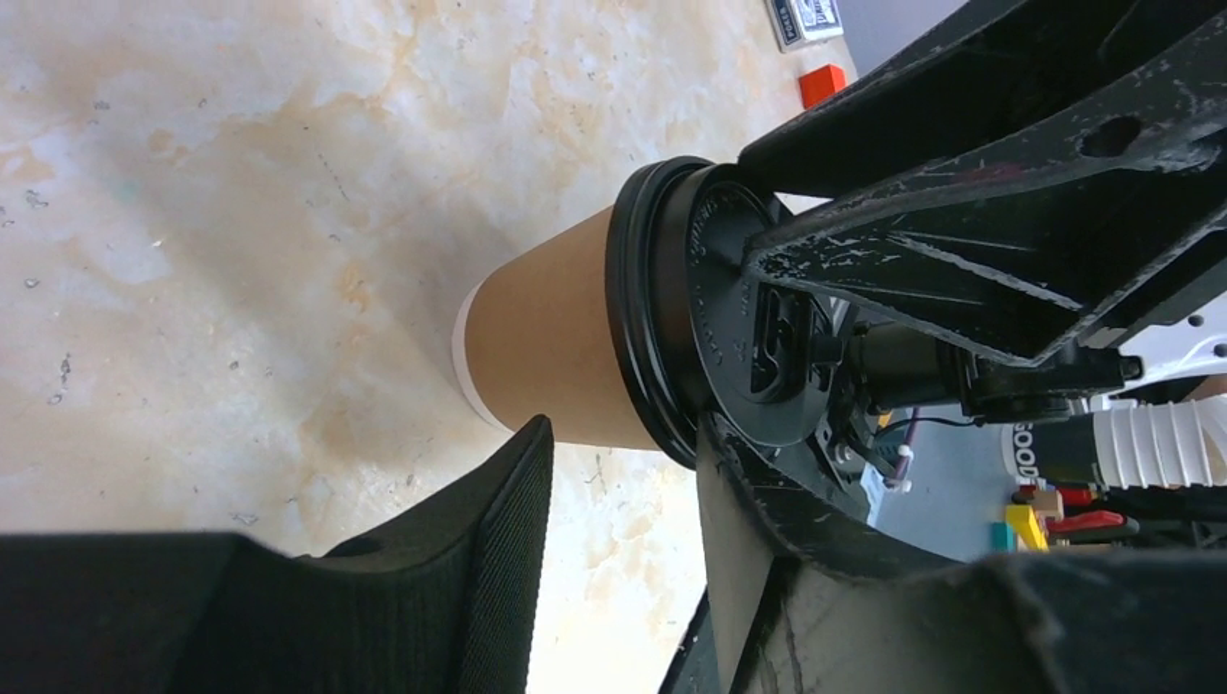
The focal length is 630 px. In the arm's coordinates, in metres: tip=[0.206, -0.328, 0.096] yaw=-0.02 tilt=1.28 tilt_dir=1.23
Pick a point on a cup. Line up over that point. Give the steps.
Cup: at (557, 333)
Where the gripper would land: (623, 428)
Gap right in the image ≈ -0.007 m
Gap up in the image ≈ 0.025 m
Image right, in the arm's axes = (cos(yaw), sin(yaw)) = (cos(-0.02), sin(-0.02)) = (1.000, -0.020)
Image up, in the arm's axes = (-sin(yaw), cos(yaw)) = (0.020, 1.000)
Move = gap right × image right + gap up × image up = -0.007 × (1.000, -0.020) + 0.025 × (0.020, 1.000) = (-0.007, 0.025) m
Goal = tip + move = (0.206, -0.328) + (-0.007, 0.025) = (0.199, -0.303) m
Distance to move = √((-0.007)² + 0.025²) = 0.026 m
Lined up to begin with (within 0.02 m)? 0.026 ≥ 0.02, so no
